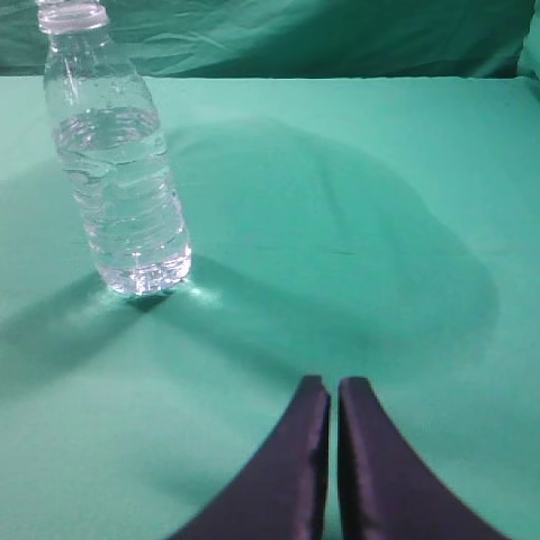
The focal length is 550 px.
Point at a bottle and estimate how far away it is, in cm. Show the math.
Pixel: (108, 134)
Endpoints: (59, 156), (161, 130)
Size in the image = sqrt((161 - 59)^2 + (156 - 130)^2) = 105 px
Real size: about 5.2 cm
Depth = focal length * real size / size in the image = 550 * 5.2 / 105 = 27.2 cm
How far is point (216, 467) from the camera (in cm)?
25.7
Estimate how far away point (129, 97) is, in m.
0.27
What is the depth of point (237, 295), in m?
0.35
